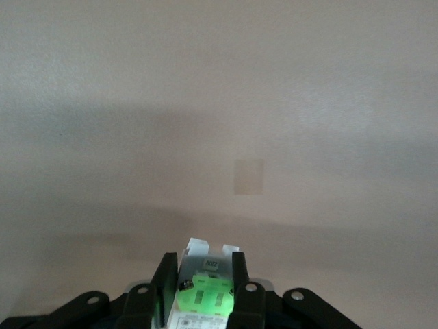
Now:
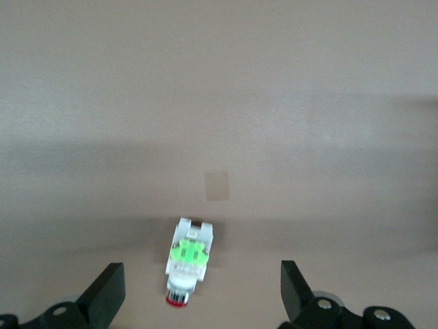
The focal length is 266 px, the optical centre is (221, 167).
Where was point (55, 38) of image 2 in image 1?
out of view
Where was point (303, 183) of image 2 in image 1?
[356, 183]
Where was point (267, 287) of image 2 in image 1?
hidden
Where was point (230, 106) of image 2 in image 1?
[275, 77]
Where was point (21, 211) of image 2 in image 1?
[15, 185]
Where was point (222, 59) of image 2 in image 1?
[271, 14]
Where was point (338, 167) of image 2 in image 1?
[404, 167]
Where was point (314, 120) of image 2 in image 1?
[381, 104]
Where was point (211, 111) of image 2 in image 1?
[251, 82]
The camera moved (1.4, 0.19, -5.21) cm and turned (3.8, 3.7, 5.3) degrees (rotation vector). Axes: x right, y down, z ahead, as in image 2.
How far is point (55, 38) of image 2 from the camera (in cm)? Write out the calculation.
In image 1: out of view, so can't triangulate
Depth by eye ≈ 24.3 cm
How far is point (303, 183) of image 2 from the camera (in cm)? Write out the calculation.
In image 1: (356, 183)
Lens distortion: small
Without the rotation = (356, 183) rotated by (-3.8, -3.7, -5.3) degrees = (337, 189)
Shift in x = 337 - 303 = 34 px
Pixels from centre = 337 - 221 = 116 px
Depth = (focal length · move right - pixels from centre · move ahead) / shift = (266 · 1.4 - 116 · (-5.21)) / 34 = (372.4 - (-604.36)) / 34 = 976.76 / 34 = 28.7 cm
